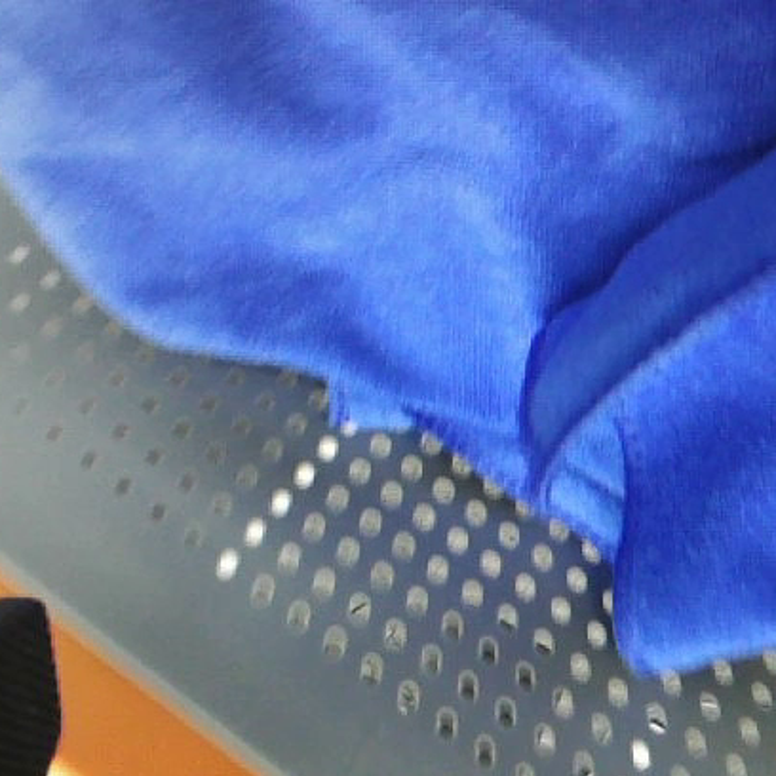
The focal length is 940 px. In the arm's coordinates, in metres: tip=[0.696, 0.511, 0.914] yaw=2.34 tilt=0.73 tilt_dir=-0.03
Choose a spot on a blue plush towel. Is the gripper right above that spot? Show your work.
Blue plush towel: pixel (581, 246)
Spot straight below the gripper: (624, 374)
Offset right in the image ~ -0.025 m
Offset up in the image ~ -0.010 m (measured parallel to the ground, though from here the point appears above the landing spot)
Image right, in the arm's axes = (cos(yaw), sin(yaw)) = (cos(2.34), sin(2.34)) = (-0.696, 0.718)
Image up, in the arm's axes = (-sin(yaw), cos(yaw)) = (-0.718, -0.696)
Move = offset right * image right + offset up * image up = -0.025 * (-0.696, 0.718) + (-0.010) * (-0.718, -0.696) = (0.025, -0.011) m
New position = tip + move = (0.696, 0.511) + (0.025, -0.011) = (0.721, 0.500) m
Length of the move = sqrt(0.025**2 + (-0.011)**2) = 0.027 m
Lined up (within 0.02 m)? 0.027 >= 0.02, so no
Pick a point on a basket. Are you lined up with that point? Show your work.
Basket: pixel (447, 645)
Spot straight below the gripper: (624, 374)
Offset right in the image ~ -0.019 m
Offset up in the image ~ -0.087 m
Image right, in the arm's axes = (cos(yaw), sin(yaw)) = (cos(2.34), sin(2.34)) = (-0.696, 0.718)
Image up, in the arm's axes = (-sin(yaw), cos(yaw)) = (-0.718, -0.696)
Move = offset right * image right + offset up * image up = -0.019 * (-0.696, 0.718) + (-0.087) * (-0.718, -0.696) = (0.076, 0.047) m
New position = tip + move = (0.696, 0.511) + (0.076, 0.047) = (0.772, 0.558) m
Length of the move = sqrt(0.076**2 + 0.047**2) = 0.089 m
Lined up (within 0.02 m)? 0.089 >= 0.02, so no
